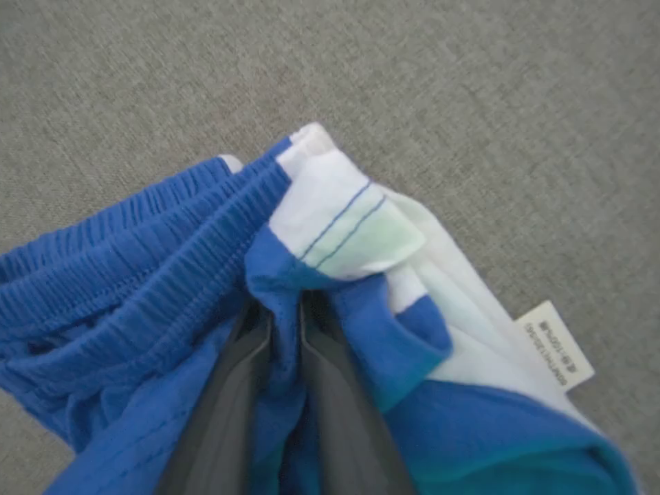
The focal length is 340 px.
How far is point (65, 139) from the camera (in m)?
0.12
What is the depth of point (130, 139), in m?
0.12
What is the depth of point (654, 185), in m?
0.11
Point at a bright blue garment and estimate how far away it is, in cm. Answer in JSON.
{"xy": [127, 332], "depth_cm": 8.4}
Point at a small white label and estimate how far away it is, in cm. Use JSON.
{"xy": [540, 324], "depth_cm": 10.5}
